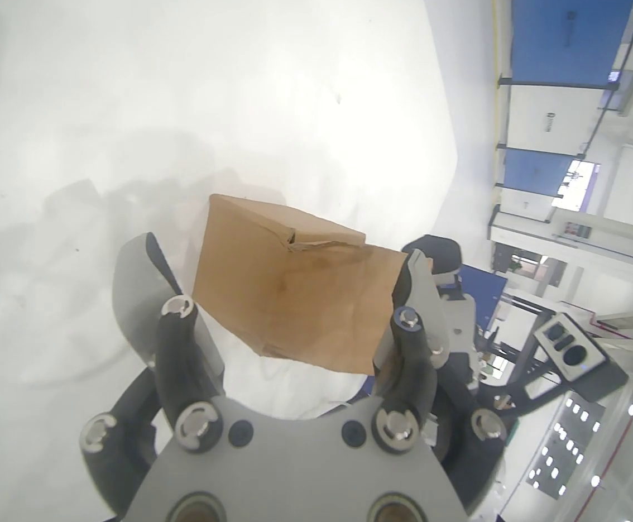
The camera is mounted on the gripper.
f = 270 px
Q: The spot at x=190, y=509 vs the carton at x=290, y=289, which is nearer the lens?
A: Closer: the spot at x=190, y=509
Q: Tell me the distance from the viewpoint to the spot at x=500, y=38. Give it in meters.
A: 2.590 m from the camera.
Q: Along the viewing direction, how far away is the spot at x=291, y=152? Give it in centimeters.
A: Roughly 22.5 cm from the viewpoint.
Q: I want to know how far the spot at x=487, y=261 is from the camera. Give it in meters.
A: 5.988 m or so.
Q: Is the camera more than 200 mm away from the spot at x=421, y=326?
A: no
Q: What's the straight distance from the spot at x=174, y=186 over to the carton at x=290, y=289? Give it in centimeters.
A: ~9.8 cm
